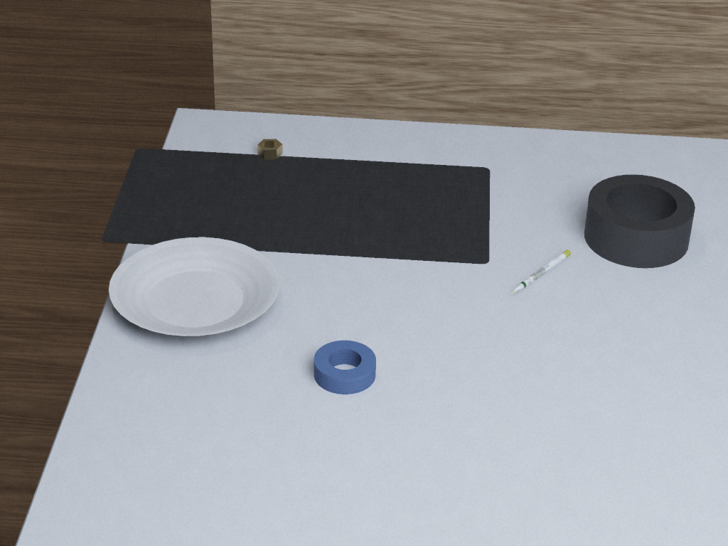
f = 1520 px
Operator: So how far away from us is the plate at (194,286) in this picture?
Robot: 1.58 m.
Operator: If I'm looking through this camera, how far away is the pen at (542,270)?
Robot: 1.61 m.
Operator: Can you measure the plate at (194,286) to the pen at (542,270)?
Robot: 0.37 m.
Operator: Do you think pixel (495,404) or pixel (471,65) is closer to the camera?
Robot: Pixel (495,404).
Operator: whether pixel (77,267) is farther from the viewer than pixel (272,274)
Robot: Yes.
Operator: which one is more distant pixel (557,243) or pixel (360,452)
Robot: Pixel (557,243).
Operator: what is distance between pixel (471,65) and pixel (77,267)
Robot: 1.17 m.
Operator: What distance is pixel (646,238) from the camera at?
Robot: 1.61 m.
